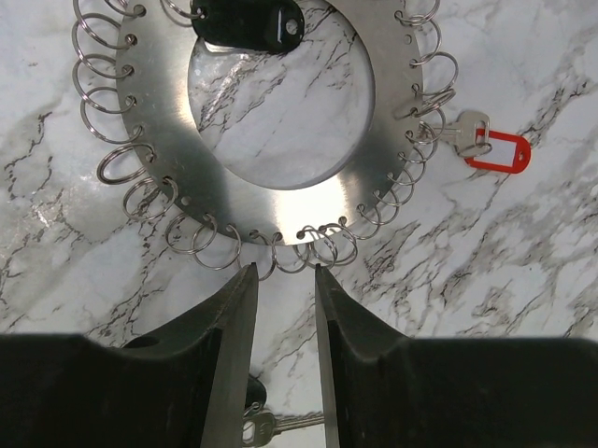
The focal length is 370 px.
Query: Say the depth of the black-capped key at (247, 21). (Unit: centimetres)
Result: 15.0 centimetres
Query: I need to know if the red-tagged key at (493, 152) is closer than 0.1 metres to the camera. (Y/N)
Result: N
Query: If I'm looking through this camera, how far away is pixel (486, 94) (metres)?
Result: 0.202 metres
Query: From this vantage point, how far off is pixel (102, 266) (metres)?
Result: 0.159 metres
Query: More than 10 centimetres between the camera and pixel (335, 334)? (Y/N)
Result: N
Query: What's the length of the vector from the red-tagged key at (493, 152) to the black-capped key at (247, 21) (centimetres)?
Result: 15.3 centimetres
